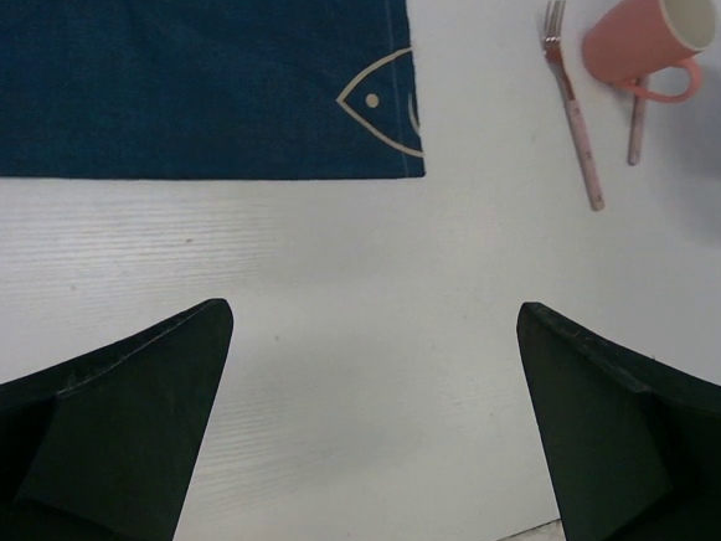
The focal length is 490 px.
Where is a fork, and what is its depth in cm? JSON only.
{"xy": [552, 26], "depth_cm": 48.8}
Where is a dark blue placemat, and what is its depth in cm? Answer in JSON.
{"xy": [155, 63], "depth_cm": 33.2}
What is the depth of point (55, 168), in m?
0.302
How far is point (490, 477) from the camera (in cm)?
41.2
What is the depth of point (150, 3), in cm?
33.4
